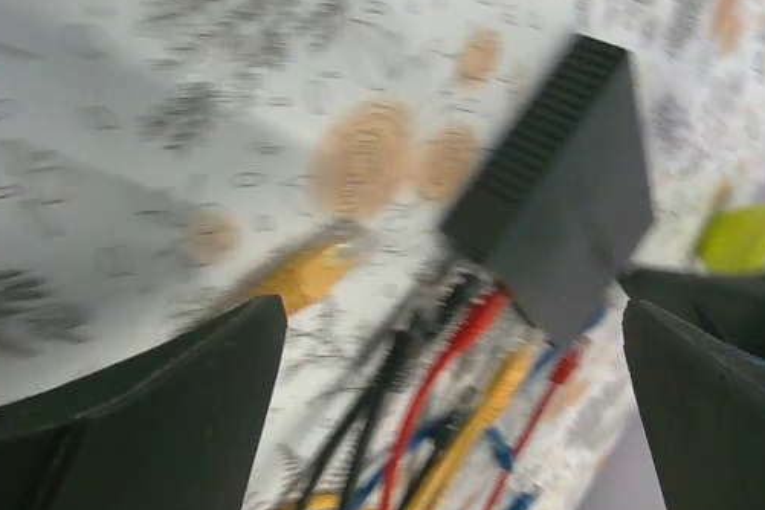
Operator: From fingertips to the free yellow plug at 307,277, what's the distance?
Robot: 2.1 inches
